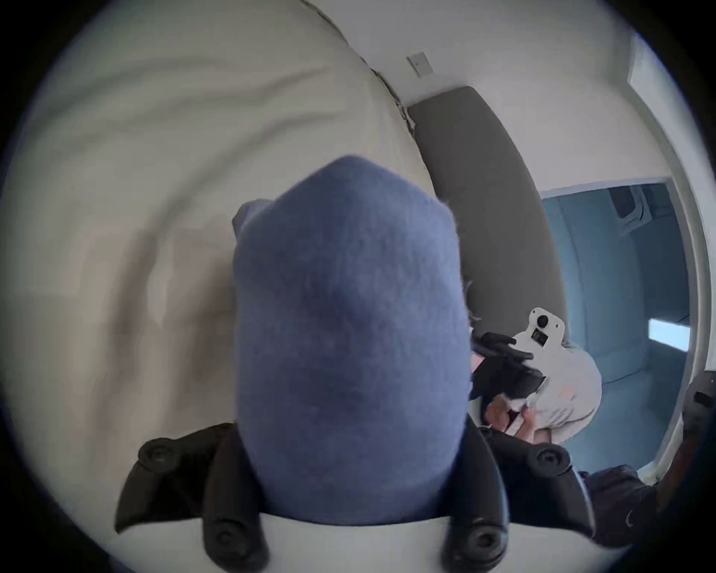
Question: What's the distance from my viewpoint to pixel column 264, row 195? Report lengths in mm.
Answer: Looks like 158 millimeters.

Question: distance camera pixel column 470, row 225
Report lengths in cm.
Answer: It's about 83.2 centimeters away.

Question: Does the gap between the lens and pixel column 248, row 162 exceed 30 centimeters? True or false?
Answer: False

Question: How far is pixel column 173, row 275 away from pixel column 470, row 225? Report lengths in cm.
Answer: Around 99.1 centimeters.

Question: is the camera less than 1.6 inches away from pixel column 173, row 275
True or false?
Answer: False

